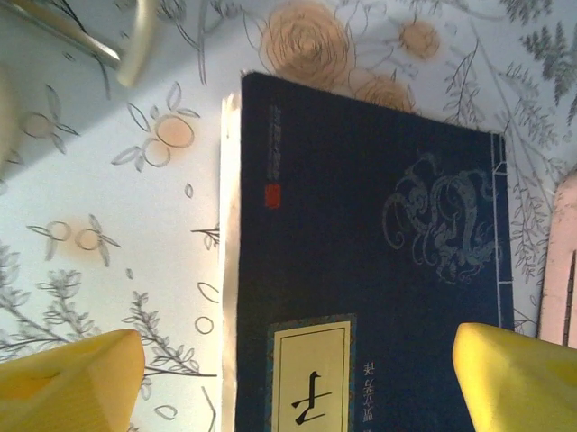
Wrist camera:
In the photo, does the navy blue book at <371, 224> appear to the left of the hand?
No

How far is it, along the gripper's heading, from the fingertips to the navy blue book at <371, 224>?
Approximately 1.7 inches

